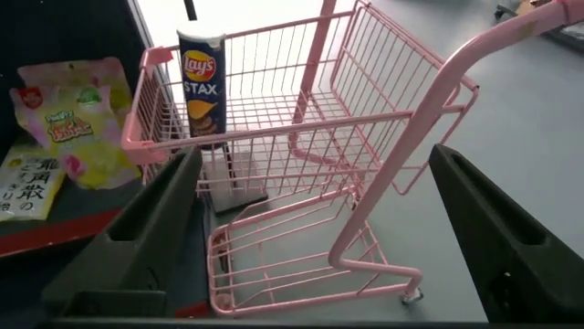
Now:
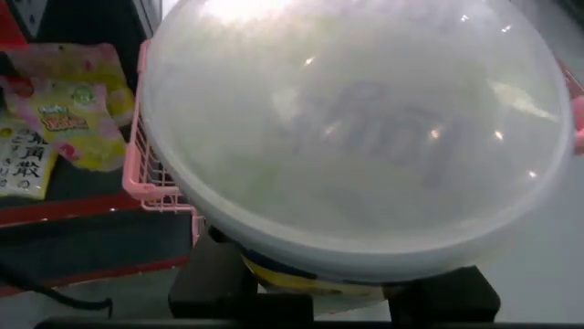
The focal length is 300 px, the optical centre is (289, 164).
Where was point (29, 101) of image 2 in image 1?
[37, 112]
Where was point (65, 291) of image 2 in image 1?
out of view
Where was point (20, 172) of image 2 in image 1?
[24, 195]
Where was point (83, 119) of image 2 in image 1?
[88, 123]
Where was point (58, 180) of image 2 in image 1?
[63, 201]
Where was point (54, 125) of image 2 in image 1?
[60, 135]
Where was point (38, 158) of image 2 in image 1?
[44, 181]
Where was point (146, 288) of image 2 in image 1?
out of view
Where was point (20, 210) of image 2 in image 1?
[21, 235]
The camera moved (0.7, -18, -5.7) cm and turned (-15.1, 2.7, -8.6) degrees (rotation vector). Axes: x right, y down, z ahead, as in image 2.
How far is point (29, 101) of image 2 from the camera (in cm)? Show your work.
Same point in image 1: (37, 112)
Lens distortion: small
With the camera's turn undone = (37, 112) rotated by (15.1, -2.7, 8.6) degrees = (1, -26)
Shift in y = -26 - 101 = -127 px
Pixels from centre = -26 - 164 = -190 px
Depth = (focal length · move down - pixels from centre · move ahead) / shift = (300 · (-18) - (-190) · (-5.7)) / (-127) = (-5400 - 1083) / (-127) = -6483 / (-127) = 51.0 cm
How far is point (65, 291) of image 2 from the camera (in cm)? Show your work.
Same point in image 1: out of view, so can't triangulate
Depth by eye ≈ 93.4 cm
